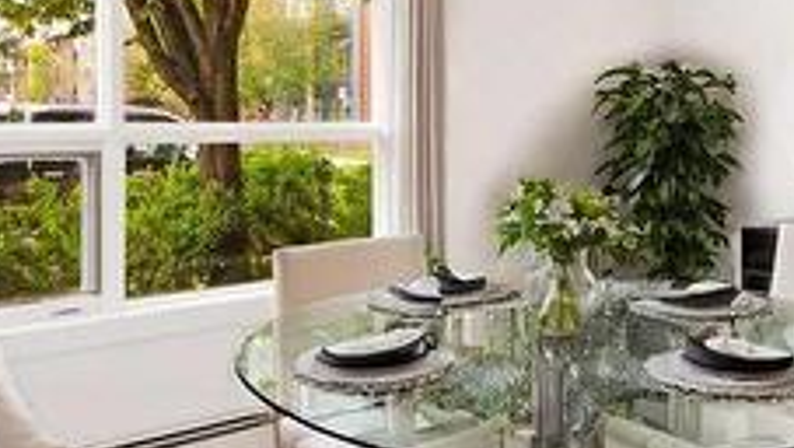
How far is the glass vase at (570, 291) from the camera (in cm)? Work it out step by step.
Edges: (579, 255), (558, 337)
Actual size ~ 19.3 cm
Size in the image = sqrt((579 - 558)**2 + (337 - 255)**2) = 85 px
Focal length ~ 870 px
Distance = focal length * actual size / size in the image = 870 * 19.3 / 85 = 197.5 cm
